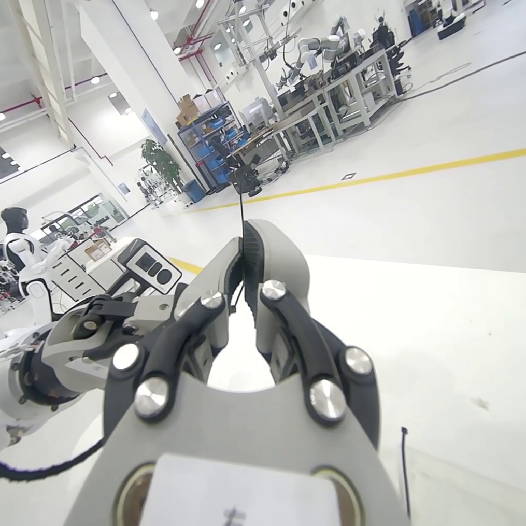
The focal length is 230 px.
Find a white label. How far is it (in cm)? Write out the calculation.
Pixel: (190, 491)
Edges: (150, 489), (334, 489)
Span in pixels = 334 − 150 = 184 px
Actual span ≈ 3.5 cm
Distance from the camera = focal length × actual span ÷ span in pixels = 230 × 3.5 ÷ 184 = 4.4 cm
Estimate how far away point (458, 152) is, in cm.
176.1
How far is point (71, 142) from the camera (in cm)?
585.4
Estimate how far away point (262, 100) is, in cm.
405.8
